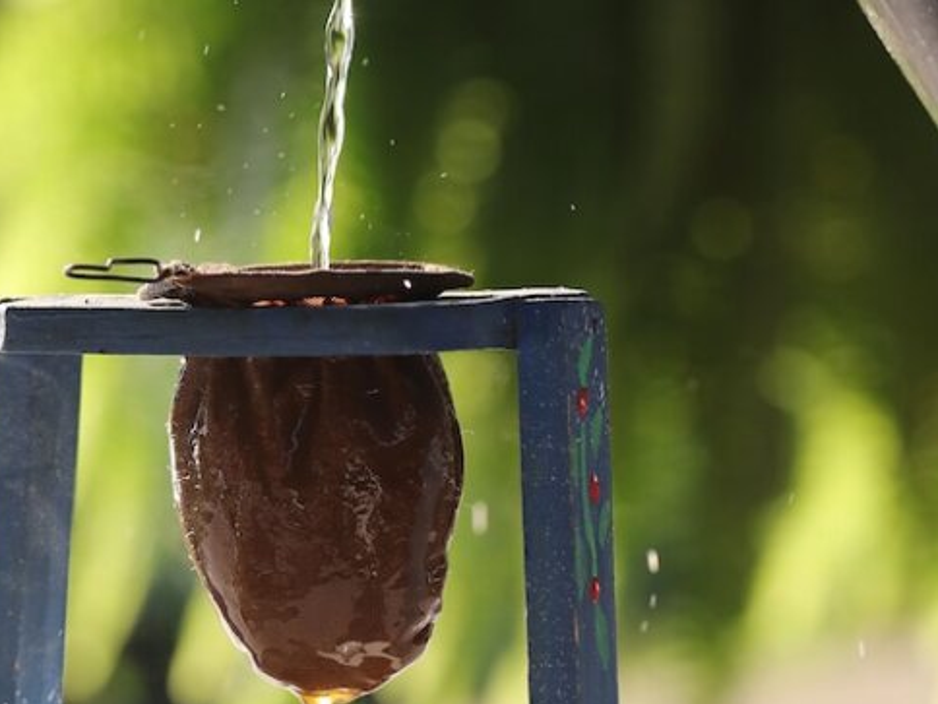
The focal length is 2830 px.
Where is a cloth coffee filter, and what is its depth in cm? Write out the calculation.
Position in the image: (318, 483)
Edge pixels: (295, 270), (342, 693)
Apparent size = √((342 - 295)² + (693 - 270)²) = 426 px
Physical size ≈ 15.5 cm
Distance from the camera = focal length × physical size / apparent size = 2830 × 15.5 / 426 = 103.0 cm
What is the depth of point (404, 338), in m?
0.995
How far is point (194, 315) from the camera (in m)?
1.018
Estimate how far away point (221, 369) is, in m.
1.045
